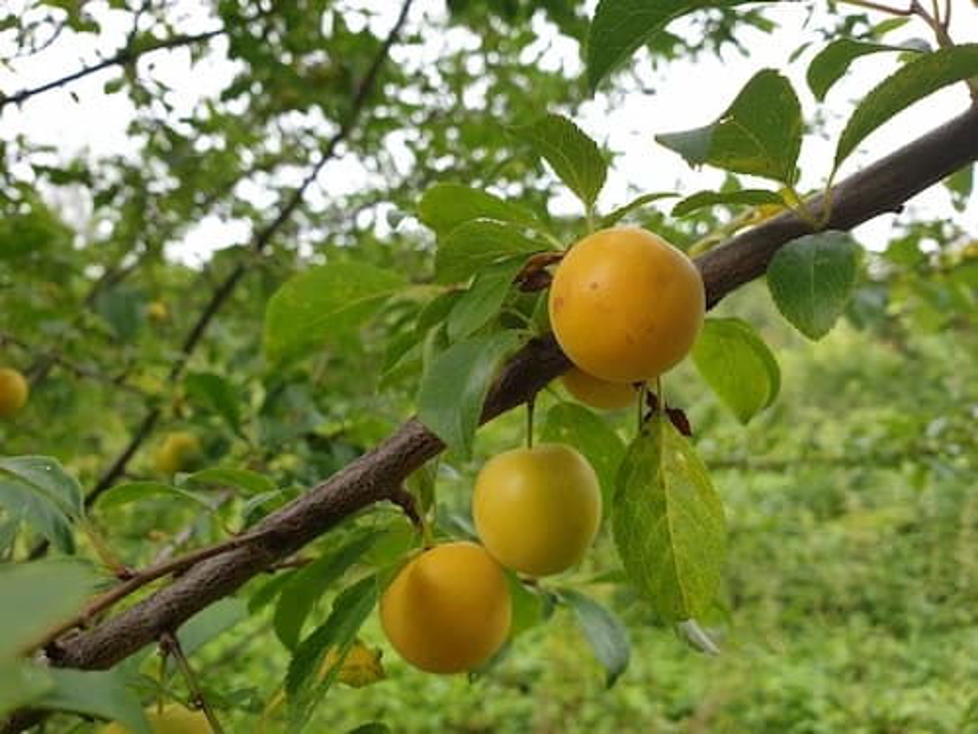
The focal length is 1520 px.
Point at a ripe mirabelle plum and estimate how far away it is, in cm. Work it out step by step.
Location: (626, 304)
Edge pixels: (556, 271), (695, 339)
Size in the image = sqrt((695 - 556)^2 + (339 - 271)^2) = 155 px
Physical size ≈ 2.9 cm
Depth = focal length * physical size / size in the image = 1520 * 2.9 / 155 = 28.4 cm
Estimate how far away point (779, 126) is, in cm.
28.5
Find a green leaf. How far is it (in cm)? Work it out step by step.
Location: (669, 523)
Edge pixels: (654, 417), (683, 619)
Size in the image = sqrt((683 - 654)^2 + (619 - 417)^2) = 204 px
Physical size ≈ 4.0 cm
Depth = focal length * physical size / size in the image = 1520 * 4.0 / 204 = 29.8 cm
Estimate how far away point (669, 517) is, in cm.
30.0
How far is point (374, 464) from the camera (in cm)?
30.1
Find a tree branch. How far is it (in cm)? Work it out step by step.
Location: (505, 396)
Edge pixels: (59, 662), (975, 122)
Size in the image = sqrt((975 - 59)^2 + (662 - 122)^2) = 1063 px
Physical size ≈ 21.0 cm
Depth = focal length * physical size / size in the image = 1520 * 21.0 / 1063 = 30.0 cm
